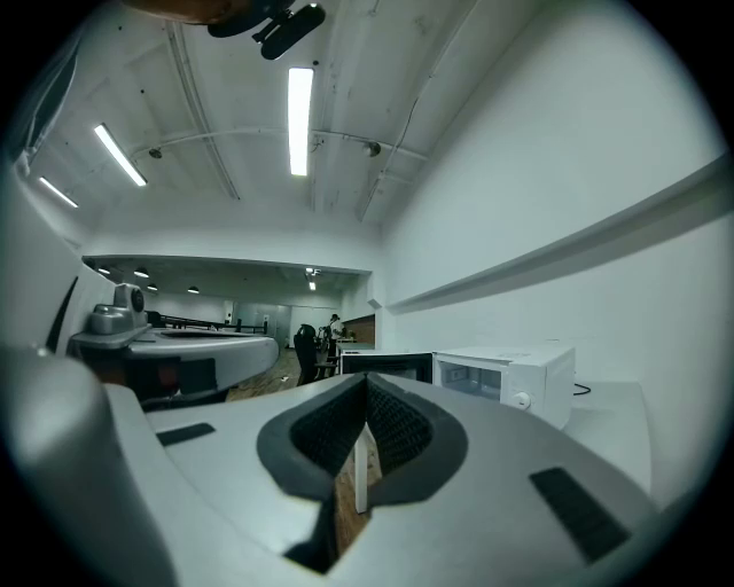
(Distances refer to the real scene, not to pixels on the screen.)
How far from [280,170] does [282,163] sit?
150mm

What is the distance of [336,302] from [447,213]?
4.027 m

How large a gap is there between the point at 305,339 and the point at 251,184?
2.651 m

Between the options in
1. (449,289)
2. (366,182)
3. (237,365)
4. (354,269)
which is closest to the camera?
(237,365)

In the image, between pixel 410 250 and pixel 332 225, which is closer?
pixel 410 250

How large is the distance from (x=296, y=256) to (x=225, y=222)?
1.470 m

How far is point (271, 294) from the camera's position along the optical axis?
440.4 centimetres

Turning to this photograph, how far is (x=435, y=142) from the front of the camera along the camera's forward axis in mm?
1511

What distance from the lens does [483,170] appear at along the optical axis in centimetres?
99.2

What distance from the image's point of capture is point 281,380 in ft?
9.619

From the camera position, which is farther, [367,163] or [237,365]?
[367,163]

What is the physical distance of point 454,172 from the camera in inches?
51.13

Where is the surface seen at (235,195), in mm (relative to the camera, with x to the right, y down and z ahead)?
(-2313, -1688, 2398)

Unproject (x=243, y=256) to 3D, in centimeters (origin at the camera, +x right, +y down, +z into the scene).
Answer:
(-196.7, -55.4, 240.8)

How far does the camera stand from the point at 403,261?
229.6 cm

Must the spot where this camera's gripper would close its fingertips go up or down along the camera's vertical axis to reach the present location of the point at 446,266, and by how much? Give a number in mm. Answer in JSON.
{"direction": "up", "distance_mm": 270}

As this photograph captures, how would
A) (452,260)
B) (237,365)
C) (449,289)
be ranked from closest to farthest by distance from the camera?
(237,365)
(452,260)
(449,289)

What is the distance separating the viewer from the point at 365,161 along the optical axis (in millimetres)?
2018

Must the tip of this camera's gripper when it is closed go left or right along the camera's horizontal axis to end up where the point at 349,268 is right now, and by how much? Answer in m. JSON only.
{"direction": "left", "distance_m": 0.284}

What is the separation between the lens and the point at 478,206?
1083 mm

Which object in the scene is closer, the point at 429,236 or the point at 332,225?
the point at 429,236

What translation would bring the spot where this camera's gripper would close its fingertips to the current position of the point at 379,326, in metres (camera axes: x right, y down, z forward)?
(0.220, 0.551, 2.796)

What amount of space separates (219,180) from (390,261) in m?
3.143

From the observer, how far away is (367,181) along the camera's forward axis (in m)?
2.391

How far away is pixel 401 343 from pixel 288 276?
365.5 cm

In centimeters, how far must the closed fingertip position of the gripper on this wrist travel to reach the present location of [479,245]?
134.2

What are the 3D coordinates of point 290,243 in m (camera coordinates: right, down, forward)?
(-1.247, -0.777, 2.663)
